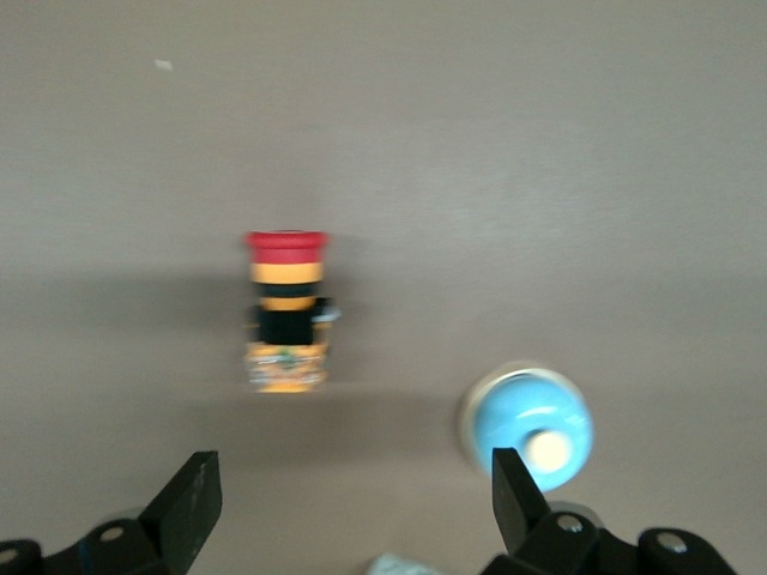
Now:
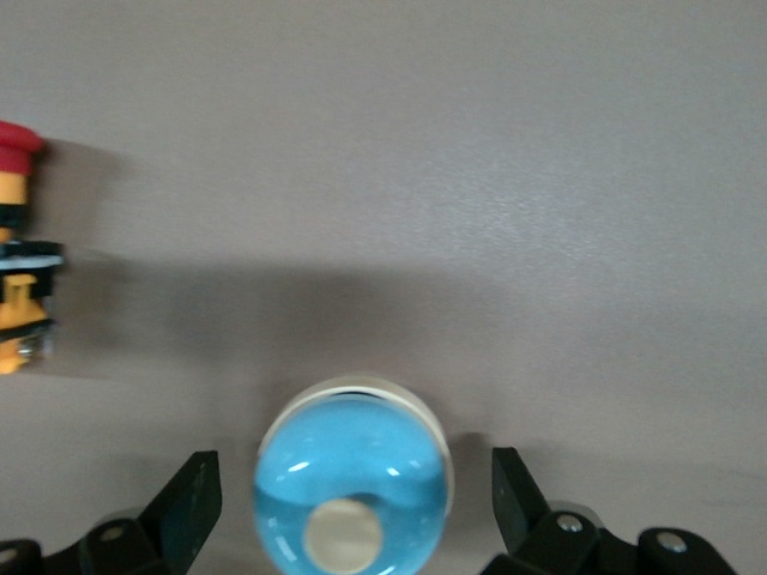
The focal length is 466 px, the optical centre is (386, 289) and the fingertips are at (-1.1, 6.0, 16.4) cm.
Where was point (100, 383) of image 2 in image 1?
[362, 384]
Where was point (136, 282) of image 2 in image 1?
[378, 318]
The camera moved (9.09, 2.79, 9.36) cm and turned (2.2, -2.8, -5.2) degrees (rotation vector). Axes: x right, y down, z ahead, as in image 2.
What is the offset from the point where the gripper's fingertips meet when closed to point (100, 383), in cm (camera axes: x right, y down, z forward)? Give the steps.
In image 1: (362, 384)
Lens distortion: small
Corrected for the turn = (362, 384) rotated by (-2.2, 2.8, 5.2) degrees = (375, 401)
Parallax in x = 375 − 100 = 275 px
Pixels from centre = 375 − 386 = -11 px
Depth = (focal length × move right − pixels from centre × move ahead) ÷ parallax = (466 × 9.09 − (-11) × 9.36) ÷ 275 = (4235.94 − (-102.96)) ÷ 275 = 4338.9 ÷ 275 = 15.8 cm
Right of the camera ≈ -9.8 cm
Down from the camera ≈ 3.3 cm
From the fingertips = (right, down, depth) − fingertips = (-9.8, 3.3, 15.8) − (-1.1, 6.0, 16.4) = (-8.7, -2.7, -0.6) cm
Between the fingers? no
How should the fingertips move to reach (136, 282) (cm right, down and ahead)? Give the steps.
In image 1: (378, 318)
Lens distortion: small
Corrected for the turn = (378, 318) rotated by (-2.2, 2.8, 5.2) degrees = (397, 336)
Parallax in x = 397 − 136 = 261 px
Pixels from centre = 397 − 386 = 11 px
Depth = (focal length × move right − pixels from centre × move ahead) ÷ parallax = (466 × 9.09 − 11 × 9.36) ÷ 261 = (4235.94 − 102.96) ÷ 261 = 4132.98 ÷ 261 = 15.8 cm
Right of the camera = (x − centre x) × depth ÷ focal length = (136 − 386) × 15.8 ÷ 466 = -8.5 cm
Down from the camera = (y − centre y) × depth ÷ focal length = (282 − 289) × 15.8 ÷ 466 = -0.2 cm
From the fingertips = (right, down, depth) − fingertips = (-8.5, -0.2, 15.8) − (-1.1, 6.0, 16.4) = (-7.4, -6.2, -0.6) cm
Between the fingers? no
